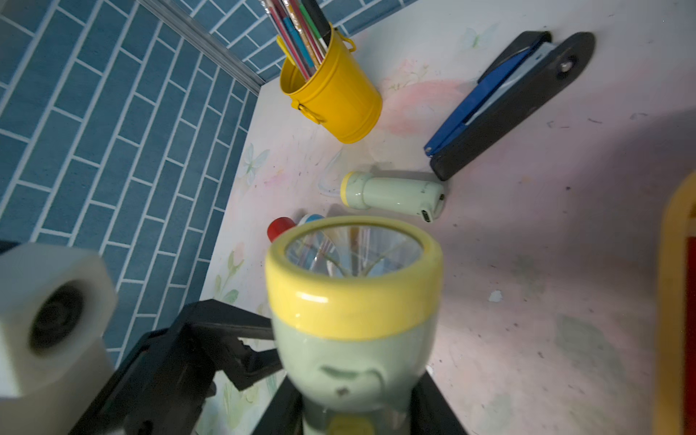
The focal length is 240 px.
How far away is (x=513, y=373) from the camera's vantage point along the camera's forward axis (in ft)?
0.66

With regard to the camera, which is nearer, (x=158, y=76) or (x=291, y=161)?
(x=291, y=161)

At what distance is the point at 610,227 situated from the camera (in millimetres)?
191

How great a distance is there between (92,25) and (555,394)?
820 mm

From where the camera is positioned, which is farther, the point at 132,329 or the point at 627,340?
the point at 132,329

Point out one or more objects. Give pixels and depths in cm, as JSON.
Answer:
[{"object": "pen cup", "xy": [335, 101], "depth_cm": 31.5}]

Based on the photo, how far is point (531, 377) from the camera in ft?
0.64

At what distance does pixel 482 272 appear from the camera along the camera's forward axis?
234mm

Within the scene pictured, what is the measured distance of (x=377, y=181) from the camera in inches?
11.42

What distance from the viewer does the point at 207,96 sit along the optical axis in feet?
1.96

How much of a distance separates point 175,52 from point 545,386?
79.7 centimetres

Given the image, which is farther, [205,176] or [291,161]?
[205,176]

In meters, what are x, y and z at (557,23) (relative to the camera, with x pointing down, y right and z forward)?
(-0.196, 0.218, 0.256)

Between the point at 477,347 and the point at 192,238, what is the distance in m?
0.62

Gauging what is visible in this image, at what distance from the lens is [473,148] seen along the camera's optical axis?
9.94 inches

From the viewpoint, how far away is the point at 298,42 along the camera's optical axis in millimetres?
300

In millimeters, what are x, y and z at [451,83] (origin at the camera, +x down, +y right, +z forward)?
(-167, 130, 312)

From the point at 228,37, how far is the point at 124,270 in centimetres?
53.7
